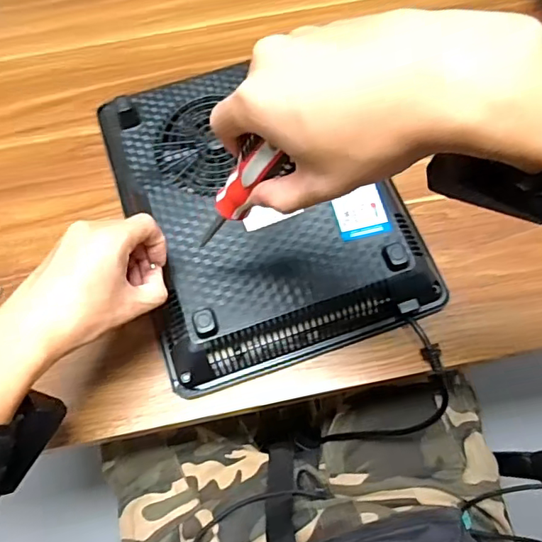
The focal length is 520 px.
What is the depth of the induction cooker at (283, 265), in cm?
51.6
